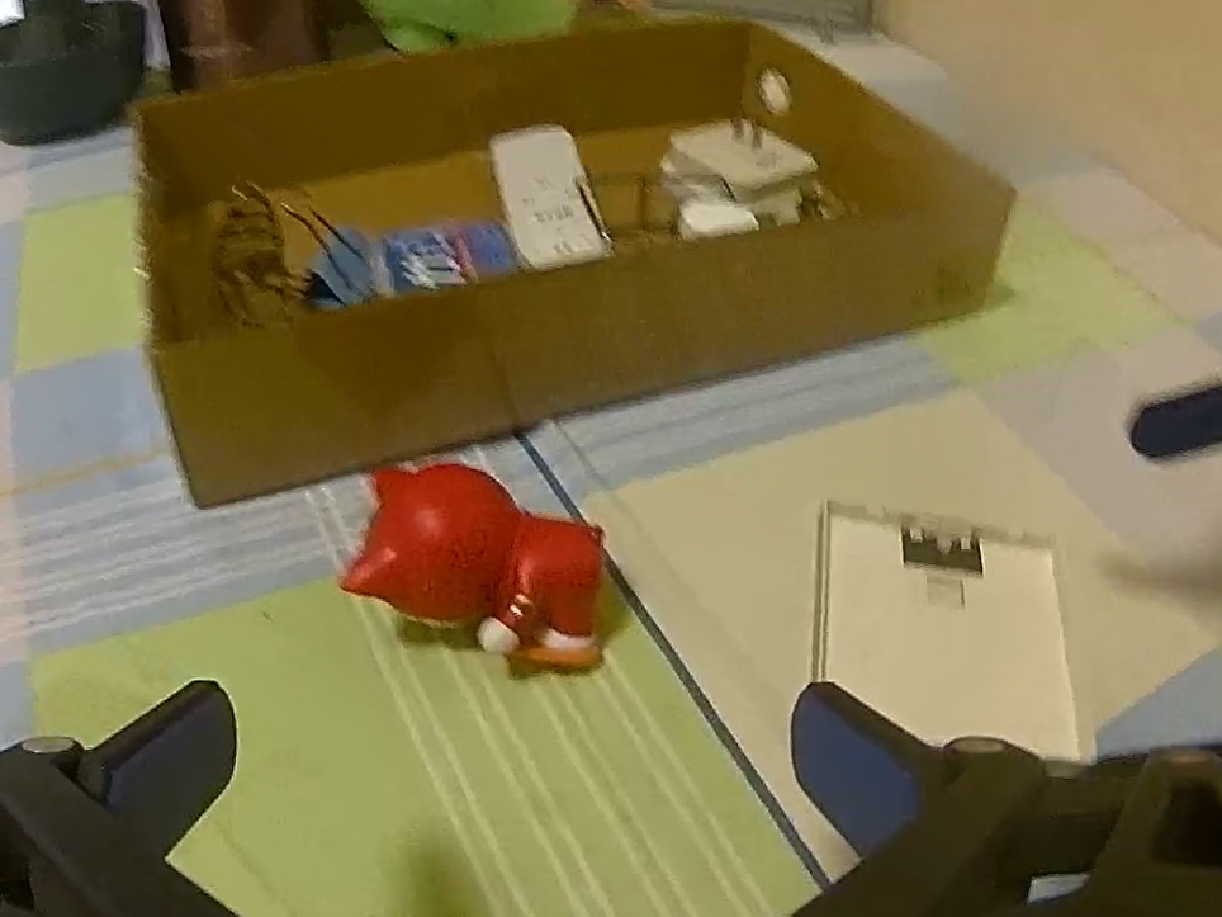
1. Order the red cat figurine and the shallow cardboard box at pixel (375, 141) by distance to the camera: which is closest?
The red cat figurine.
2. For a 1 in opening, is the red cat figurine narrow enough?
No.
